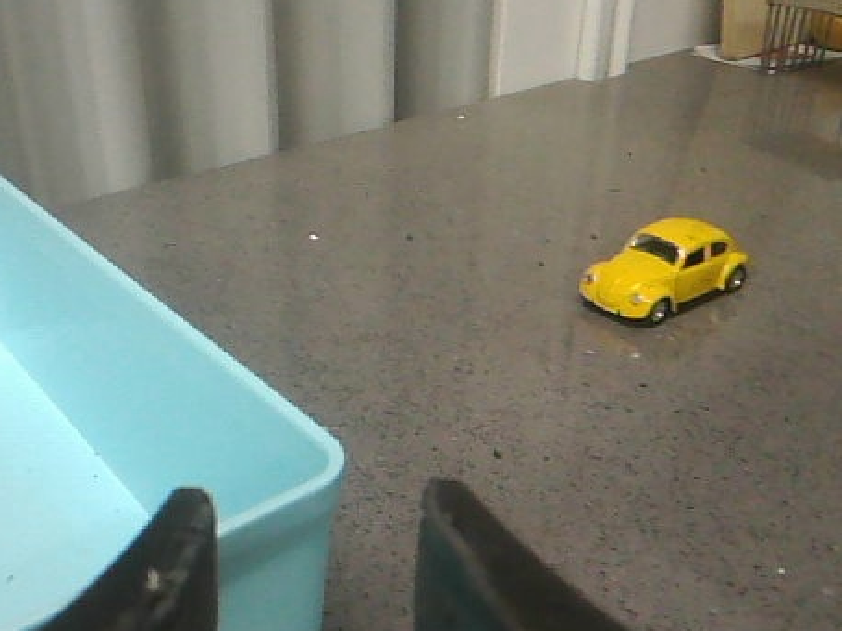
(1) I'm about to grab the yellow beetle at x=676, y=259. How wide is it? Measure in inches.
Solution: 2.1 inches
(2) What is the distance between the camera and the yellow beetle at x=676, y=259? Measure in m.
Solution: 0.511 meters
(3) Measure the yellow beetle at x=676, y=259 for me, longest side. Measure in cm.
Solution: 8.8 centimeters
